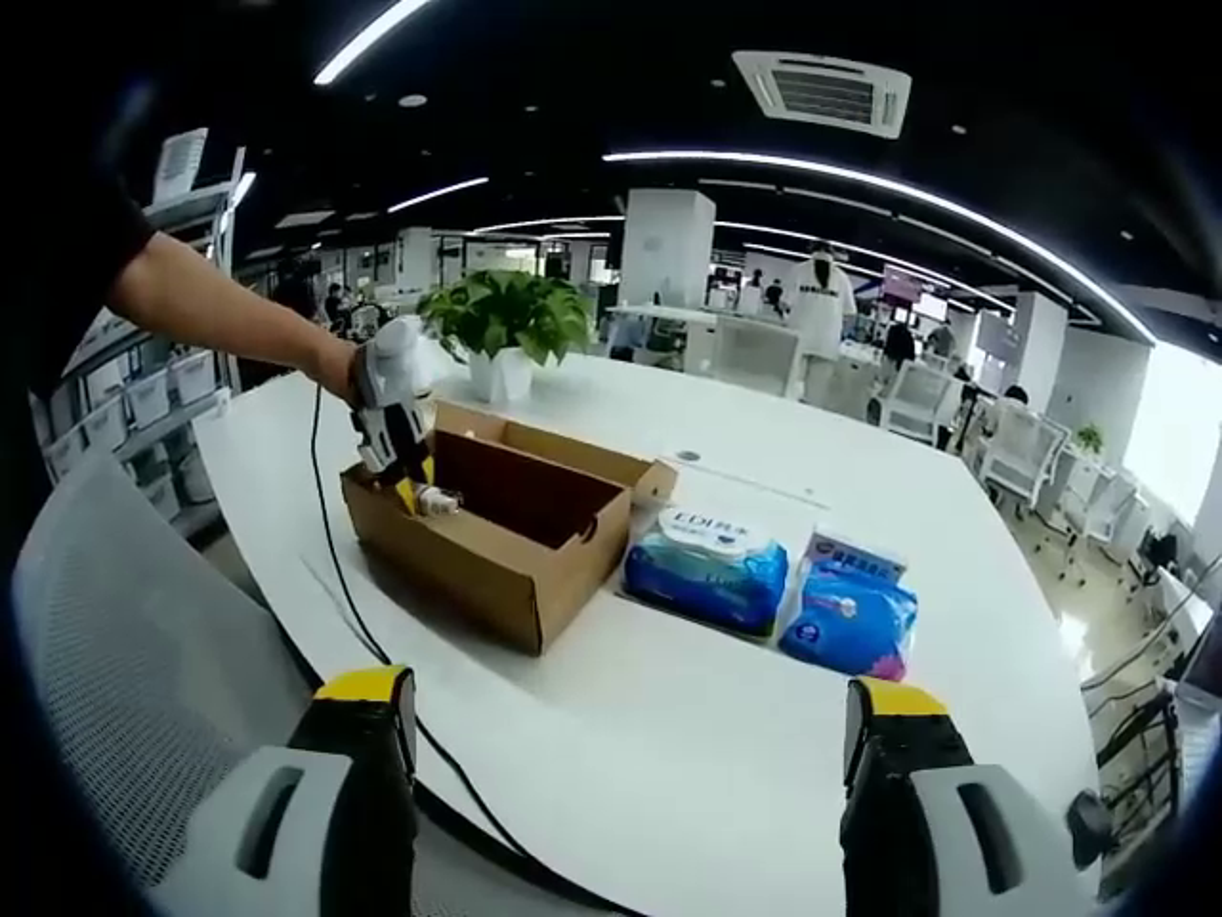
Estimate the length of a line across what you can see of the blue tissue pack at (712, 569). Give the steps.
Physical size ≈ 14.3 cm
Edges: (634, 545), (783, 592)
Size in pixels = √((783 − 634)² + (592 − 545)²) = 156 px
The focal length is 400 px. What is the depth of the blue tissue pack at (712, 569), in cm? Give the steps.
Distance = focal length × physical size ÷ size in pixels = 400 × 14.3 ÷ 156 = 36.7 cm
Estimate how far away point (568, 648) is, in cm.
32.2
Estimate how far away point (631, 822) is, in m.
0.20
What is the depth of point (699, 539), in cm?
35.8
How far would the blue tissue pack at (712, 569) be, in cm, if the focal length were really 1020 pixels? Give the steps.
Distance = focal length × physical size ÷ size in pixels = 1020 × 14.3 ÷ 156 = 93.5 cm
